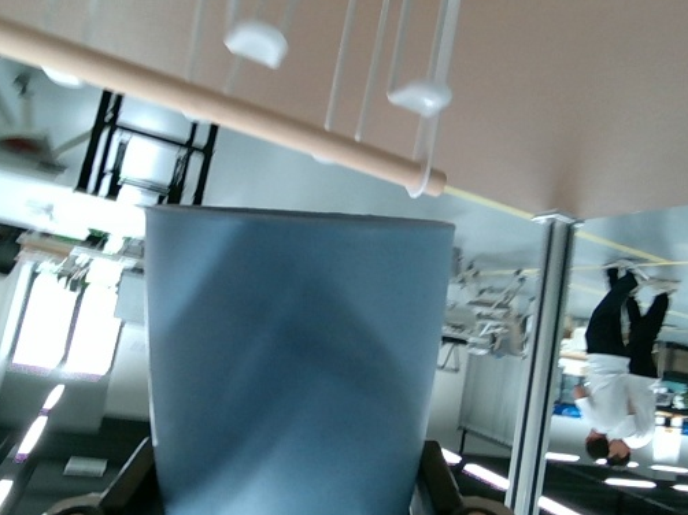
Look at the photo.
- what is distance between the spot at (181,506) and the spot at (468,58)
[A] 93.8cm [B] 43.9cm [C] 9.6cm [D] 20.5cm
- [B] 43.9cm
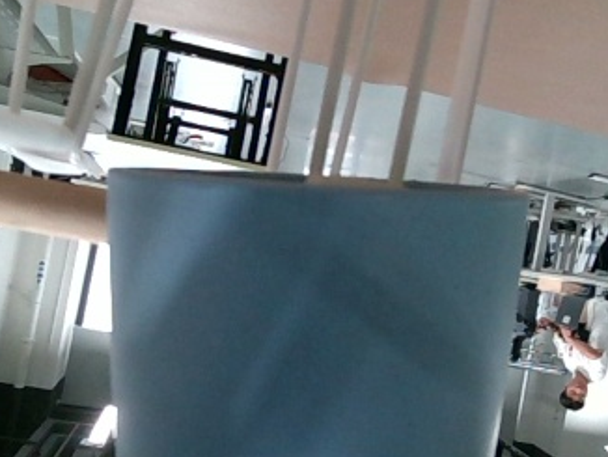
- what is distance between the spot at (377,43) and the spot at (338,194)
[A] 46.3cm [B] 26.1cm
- [A] 46.3cm
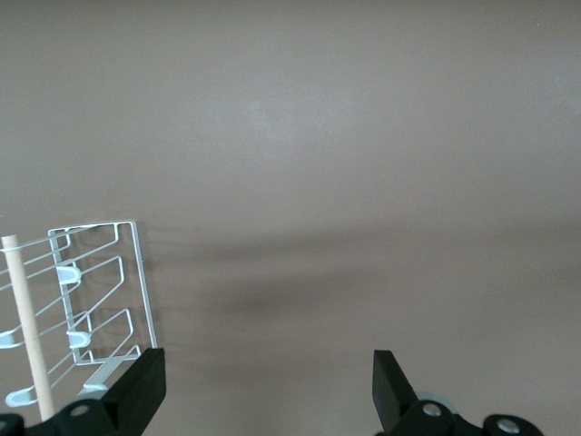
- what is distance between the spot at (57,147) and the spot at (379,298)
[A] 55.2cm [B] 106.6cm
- [A] 55.2cm
